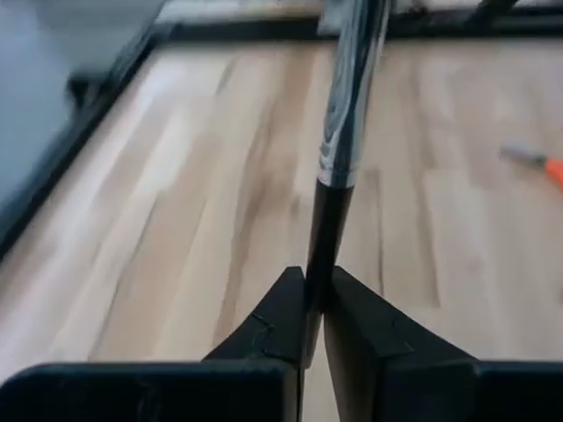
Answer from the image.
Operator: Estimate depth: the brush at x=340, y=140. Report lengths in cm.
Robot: 7.3 centimeters
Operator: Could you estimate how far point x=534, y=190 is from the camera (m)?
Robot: 0.364 meters
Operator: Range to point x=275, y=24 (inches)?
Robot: 24.3 inches
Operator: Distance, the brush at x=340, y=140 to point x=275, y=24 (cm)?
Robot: 61.9 centimeters
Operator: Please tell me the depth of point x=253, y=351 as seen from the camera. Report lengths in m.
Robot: 0.061 meters
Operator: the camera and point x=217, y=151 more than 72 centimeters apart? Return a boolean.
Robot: false
